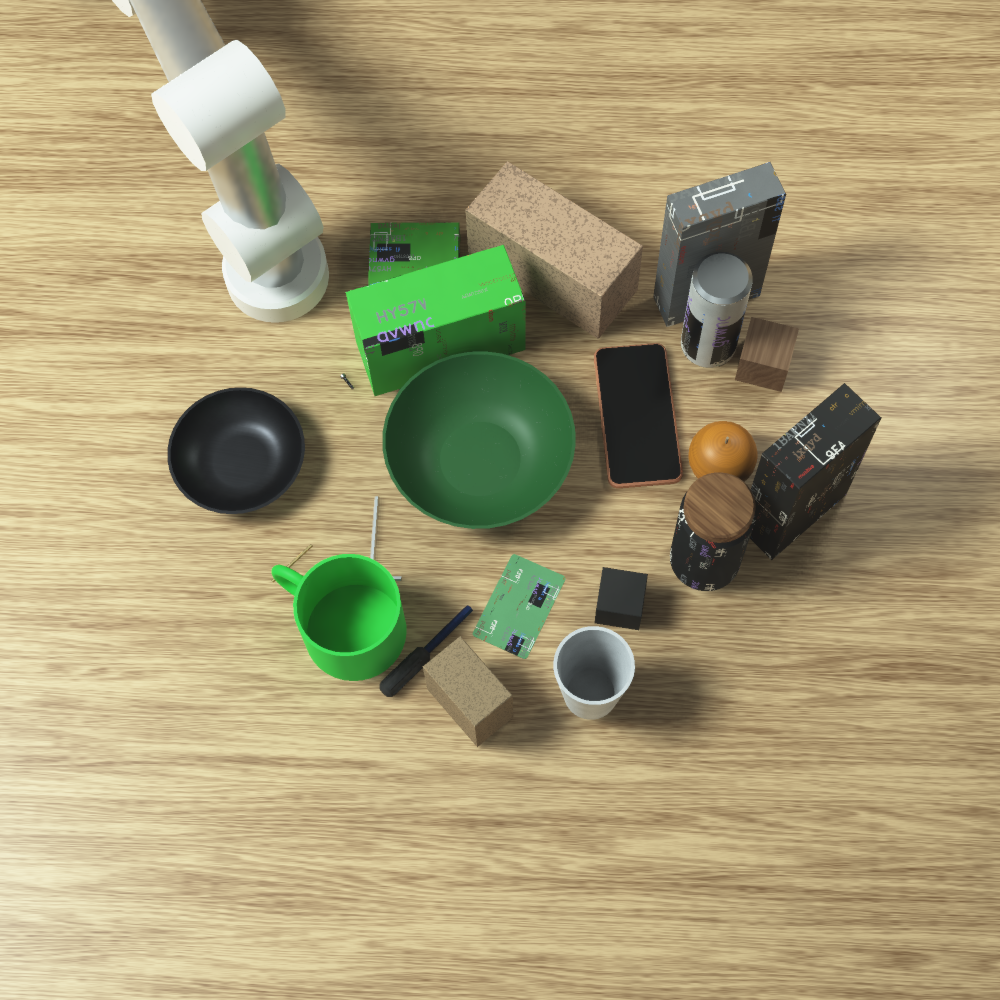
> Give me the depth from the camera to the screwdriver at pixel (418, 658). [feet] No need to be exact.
5 feet.
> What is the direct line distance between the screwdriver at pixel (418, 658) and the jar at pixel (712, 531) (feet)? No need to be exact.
1 foot.
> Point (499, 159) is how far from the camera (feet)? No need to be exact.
6 feet.
